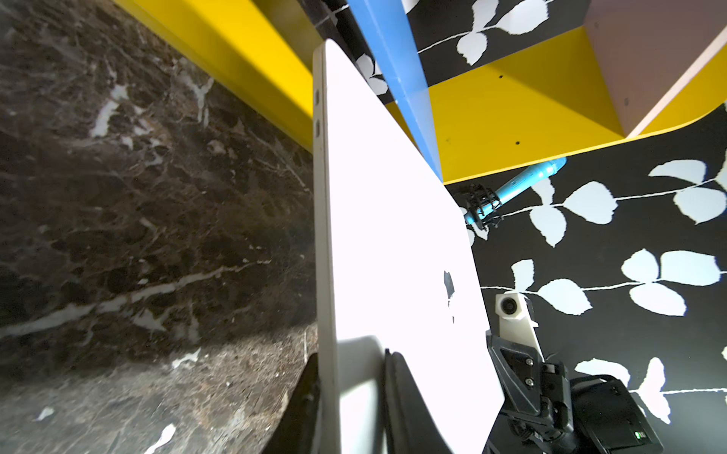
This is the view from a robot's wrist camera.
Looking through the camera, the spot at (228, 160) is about 22.2 centimetres away.
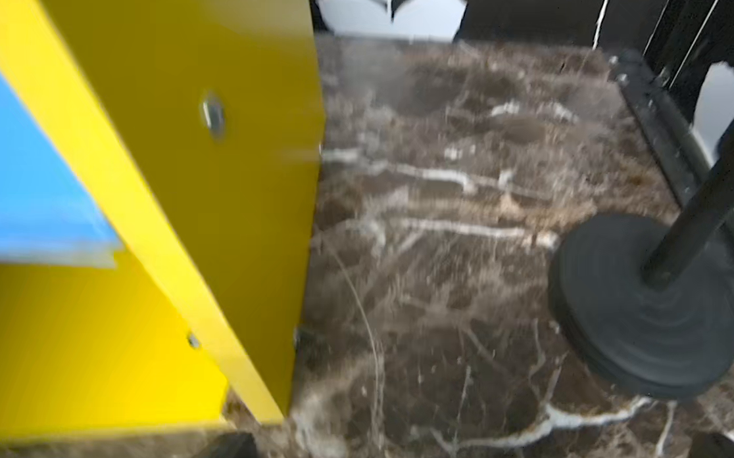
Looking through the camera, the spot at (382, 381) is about 23.0 centimetres away.
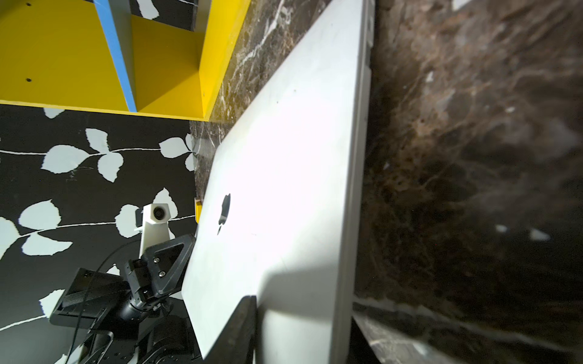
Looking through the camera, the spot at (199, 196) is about 67.2 centimetres away.
